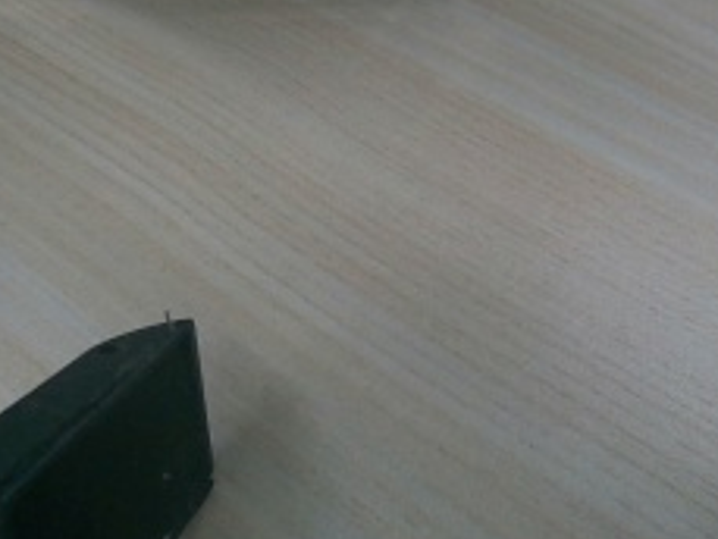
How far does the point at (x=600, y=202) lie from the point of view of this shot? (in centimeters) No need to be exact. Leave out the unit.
11

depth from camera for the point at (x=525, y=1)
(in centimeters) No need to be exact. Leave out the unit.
14

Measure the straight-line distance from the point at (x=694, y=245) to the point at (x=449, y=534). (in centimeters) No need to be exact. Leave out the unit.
6

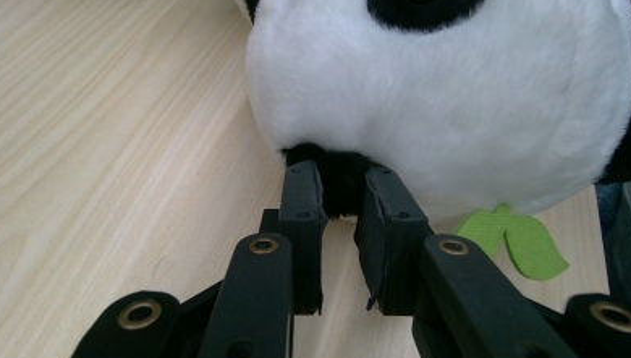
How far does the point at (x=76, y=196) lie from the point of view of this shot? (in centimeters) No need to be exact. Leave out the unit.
15

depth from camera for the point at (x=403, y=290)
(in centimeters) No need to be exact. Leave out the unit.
8

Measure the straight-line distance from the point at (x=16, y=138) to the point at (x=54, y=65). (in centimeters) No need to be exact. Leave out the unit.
5

